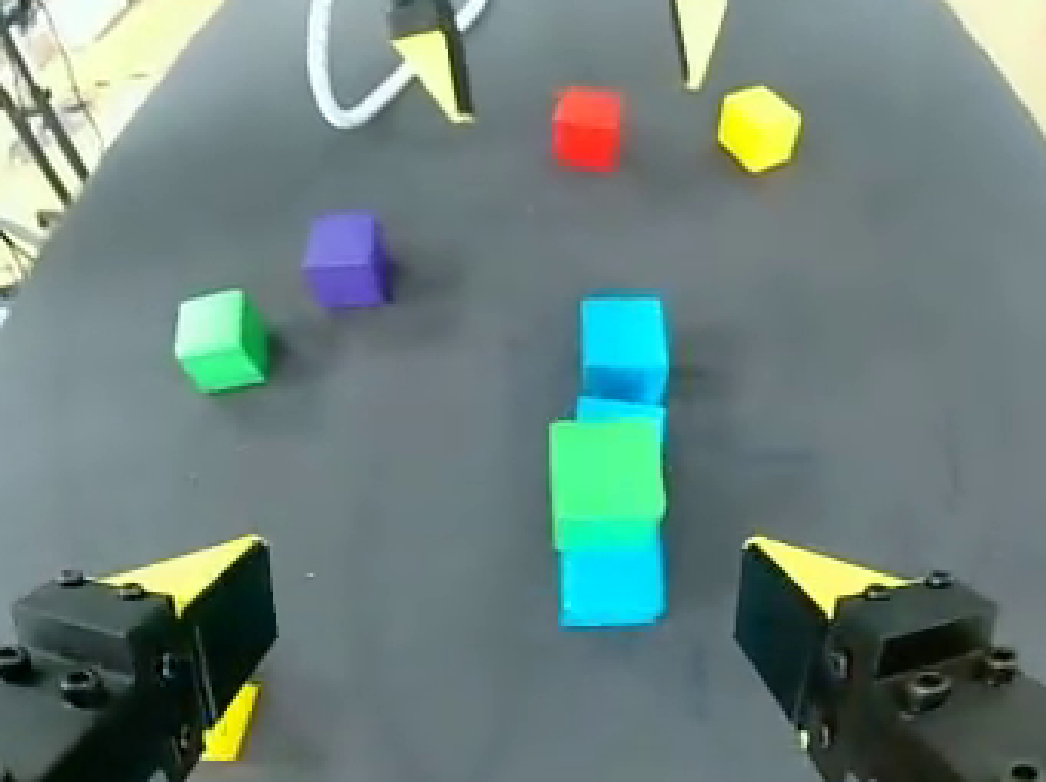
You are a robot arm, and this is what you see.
To make the yellow cube @ (759, 130)'s bounding box enclose the red cube @ (587, 127) as well, do you extend it on the left or right side? left
If you stuck a marker halfway between the green cube @ (219, 329) and the yellow cube @ (759, 130), which side of the marker would the yellow cube @ (759, 130) be on, right or left? right
